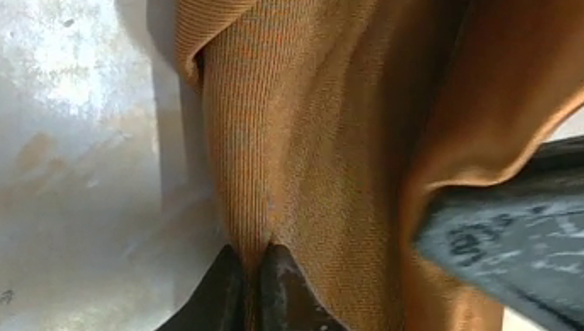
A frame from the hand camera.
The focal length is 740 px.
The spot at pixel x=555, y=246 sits 13 centimeters from the camera.
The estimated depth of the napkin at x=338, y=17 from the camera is 13 centimeters.
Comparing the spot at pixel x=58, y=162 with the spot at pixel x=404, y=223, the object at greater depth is the spot at pixel x=404, y=223.
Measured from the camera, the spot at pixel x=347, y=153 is 15 centimeters away.
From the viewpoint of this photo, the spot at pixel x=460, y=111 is 13 centimeters away.
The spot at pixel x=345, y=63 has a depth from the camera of 14 centimeters.
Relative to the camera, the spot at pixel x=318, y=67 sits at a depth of 13 centimeters.
